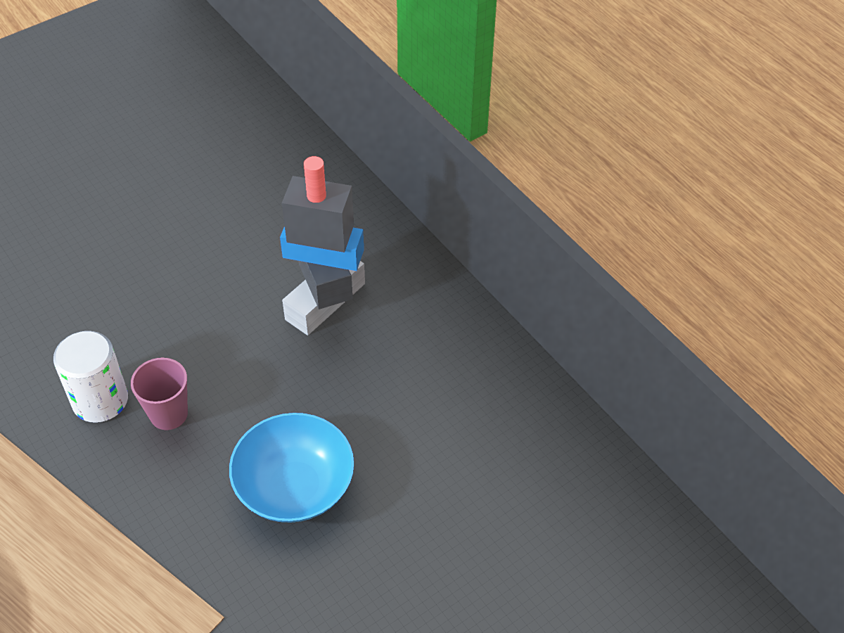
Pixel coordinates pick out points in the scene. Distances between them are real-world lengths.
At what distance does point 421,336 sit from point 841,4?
241.2 centimetres

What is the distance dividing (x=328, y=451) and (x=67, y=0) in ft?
7.964

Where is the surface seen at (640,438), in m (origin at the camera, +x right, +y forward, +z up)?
(0.282, 1.514, -0.158)

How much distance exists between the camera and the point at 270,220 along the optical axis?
176.5 cm

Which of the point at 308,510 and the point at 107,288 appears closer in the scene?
the point at 308,510

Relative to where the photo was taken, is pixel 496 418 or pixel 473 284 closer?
pixel 496 418

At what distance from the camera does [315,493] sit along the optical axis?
1476mm

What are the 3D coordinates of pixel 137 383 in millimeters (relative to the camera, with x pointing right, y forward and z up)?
(-365, 1502, -86)

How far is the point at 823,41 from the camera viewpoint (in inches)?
132.48

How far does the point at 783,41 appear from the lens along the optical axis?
336.2cm

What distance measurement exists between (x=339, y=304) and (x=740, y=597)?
2.178ft

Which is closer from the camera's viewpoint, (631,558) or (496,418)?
(631,558)

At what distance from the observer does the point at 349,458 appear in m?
1.464

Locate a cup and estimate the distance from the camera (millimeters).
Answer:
(162, 387), 1544 millimeters

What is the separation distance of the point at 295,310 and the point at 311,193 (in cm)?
19.8

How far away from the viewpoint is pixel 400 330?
64.53 inches

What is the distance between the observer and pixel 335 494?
57.31 inches

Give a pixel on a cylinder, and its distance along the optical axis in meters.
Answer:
[315,179], 1.460 meters

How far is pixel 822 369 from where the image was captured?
2.655 meters
